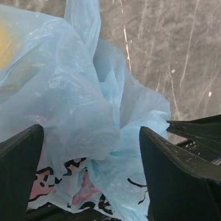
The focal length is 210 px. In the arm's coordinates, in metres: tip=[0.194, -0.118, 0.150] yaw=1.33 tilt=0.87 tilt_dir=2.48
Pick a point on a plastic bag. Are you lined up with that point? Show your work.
Plastic bag: pixel (64, 94)
Where the gripper would land if lowered vertically: (89, 129)
Gap right in the image ~ -0.017 m
Gap up in the image ~ 0.025 m
Image right, in the arm's axes = (cos(yaw), sin(yaw)) = (cos(1.33), sin(1.33)) = (0.238, 0.971)
Image up, in the arm's axes = (-sin(yaw), cos(yaw)) = (-0.971, 0.238)
Move = gap right * image right + gap up * image up = -0.017 * (0.238, 0.971) + 0.025 * (-0.971, 0.238) = (-0.028, -0.011) m
Goal = tip + move = (0.194, -0.118) + (-0.028, -0.011) = (0.166, -0.129) m
Length of the move = sqrt((-0.028)**2 + (-0.011)**2) = 0.030 m
Lined up (within 0.02 m)? 0.030 >= 0.02, so no
